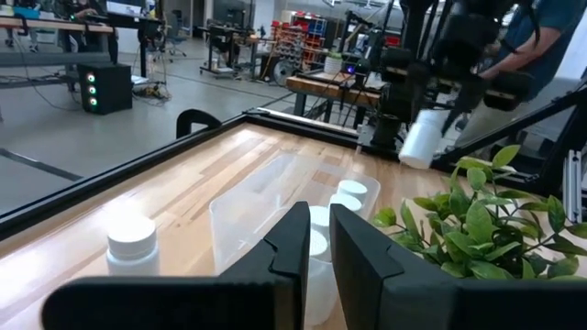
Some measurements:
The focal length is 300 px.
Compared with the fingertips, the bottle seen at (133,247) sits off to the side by 138 millimeters to the left.
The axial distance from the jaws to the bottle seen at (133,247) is 100 millimeters.
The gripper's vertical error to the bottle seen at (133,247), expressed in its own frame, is 84 millimeters down.
